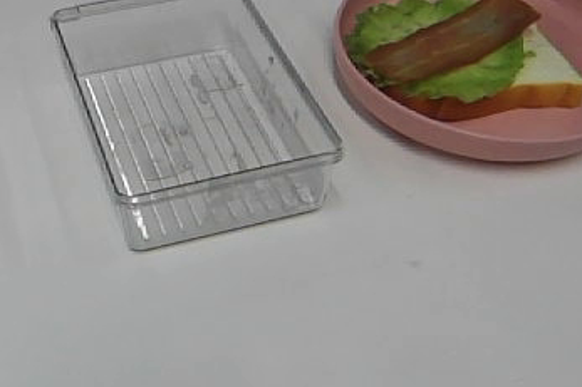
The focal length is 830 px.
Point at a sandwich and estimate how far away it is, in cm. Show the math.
Location: (453, 56)
Edges: (357, 65), (554, 46)
Apparent size = sqrt((554 - 357)^2 + (65 - 46)^2) = 198 px
Actual size ≈ 13.6 cm
Distance from the camera = focal length * actual size / apparent size = 830 * 13.6 / 198 = 57.0 cm
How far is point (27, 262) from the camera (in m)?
0.47
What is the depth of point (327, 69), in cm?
59.1
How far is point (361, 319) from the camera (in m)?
0.45
